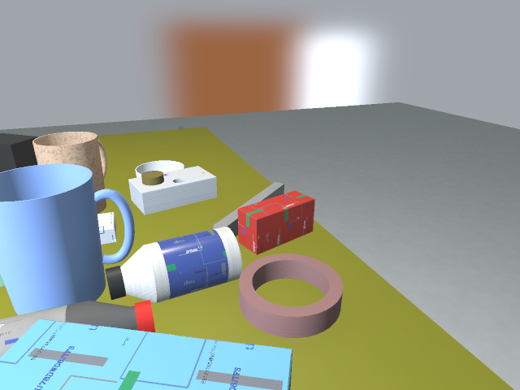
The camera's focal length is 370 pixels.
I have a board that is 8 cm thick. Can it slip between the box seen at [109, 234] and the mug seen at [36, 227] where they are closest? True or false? False
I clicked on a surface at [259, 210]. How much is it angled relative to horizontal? Roughly 0°
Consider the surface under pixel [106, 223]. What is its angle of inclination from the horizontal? Roughly 0°
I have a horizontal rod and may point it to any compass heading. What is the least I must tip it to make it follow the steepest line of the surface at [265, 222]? Roughly 89°
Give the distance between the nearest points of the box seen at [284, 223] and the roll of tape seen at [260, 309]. Roughly 4 cm
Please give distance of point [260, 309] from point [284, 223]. Roughly 16 cm
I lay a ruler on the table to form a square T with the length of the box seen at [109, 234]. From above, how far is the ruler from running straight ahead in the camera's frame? Roughly 70°
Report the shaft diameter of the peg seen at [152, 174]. Roughly 3 cm
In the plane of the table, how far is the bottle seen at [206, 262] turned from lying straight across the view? Roughly 27°
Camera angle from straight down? Roughly 67°
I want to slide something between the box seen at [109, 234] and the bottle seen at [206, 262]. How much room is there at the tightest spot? Roughly 10 cm
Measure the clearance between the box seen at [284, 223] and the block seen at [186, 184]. Roughly 14 cm
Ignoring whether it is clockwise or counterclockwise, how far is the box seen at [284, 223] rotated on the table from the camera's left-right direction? Roughly 39°
